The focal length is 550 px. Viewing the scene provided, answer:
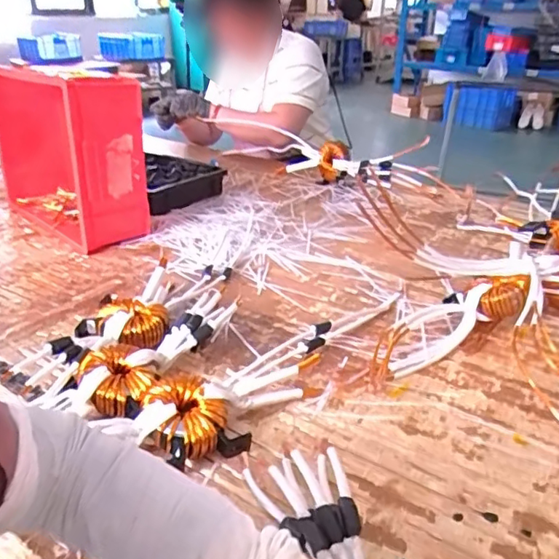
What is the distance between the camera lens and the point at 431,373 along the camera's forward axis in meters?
0.692

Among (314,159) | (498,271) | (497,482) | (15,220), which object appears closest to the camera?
(497,482)

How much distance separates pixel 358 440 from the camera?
1.923 feet

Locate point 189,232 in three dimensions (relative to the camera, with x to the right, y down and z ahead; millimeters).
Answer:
(-177, -92, 1093)

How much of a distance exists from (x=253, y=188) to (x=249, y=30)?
1.909ft

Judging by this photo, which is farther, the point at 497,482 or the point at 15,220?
the point at 15,220

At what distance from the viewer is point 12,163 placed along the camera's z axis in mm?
1200

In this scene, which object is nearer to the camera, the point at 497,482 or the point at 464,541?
the point at 464,541

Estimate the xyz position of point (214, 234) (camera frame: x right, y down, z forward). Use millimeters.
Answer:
(-125, -85, 1066)

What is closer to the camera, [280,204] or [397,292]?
[397,292]

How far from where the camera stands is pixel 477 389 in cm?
66.2

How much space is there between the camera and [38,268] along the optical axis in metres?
0.958

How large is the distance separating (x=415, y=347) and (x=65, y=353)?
0.446 m

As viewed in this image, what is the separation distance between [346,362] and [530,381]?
0.739 ft

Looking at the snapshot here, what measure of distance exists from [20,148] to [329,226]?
2.214ft

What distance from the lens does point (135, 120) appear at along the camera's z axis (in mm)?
973

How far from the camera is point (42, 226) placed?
112.0 cm

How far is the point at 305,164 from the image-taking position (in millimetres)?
1461

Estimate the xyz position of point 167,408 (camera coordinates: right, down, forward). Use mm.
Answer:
(-114, 131, 550)

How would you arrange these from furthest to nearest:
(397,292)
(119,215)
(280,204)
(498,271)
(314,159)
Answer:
(314,159), (280,204), (119,215), (397,292), (498,271)

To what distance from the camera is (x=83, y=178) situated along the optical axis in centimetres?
96.6

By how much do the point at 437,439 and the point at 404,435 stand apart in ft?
0.116

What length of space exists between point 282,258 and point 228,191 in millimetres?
406
